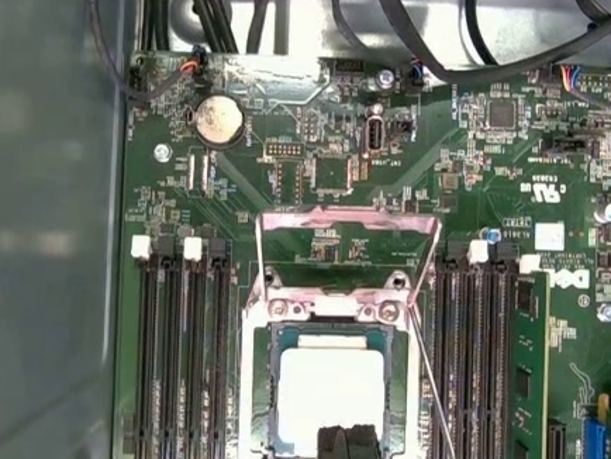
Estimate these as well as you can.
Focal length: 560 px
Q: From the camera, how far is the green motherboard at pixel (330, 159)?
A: 9.6 inches
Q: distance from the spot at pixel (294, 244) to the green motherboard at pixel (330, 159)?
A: 1.6 inches
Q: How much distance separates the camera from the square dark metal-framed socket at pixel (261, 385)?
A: 9.3 inches
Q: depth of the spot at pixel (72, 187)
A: 7.6 inches
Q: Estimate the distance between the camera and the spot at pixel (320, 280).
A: 9.5 inches
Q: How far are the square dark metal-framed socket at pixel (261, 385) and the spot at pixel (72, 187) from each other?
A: 4.3 inches
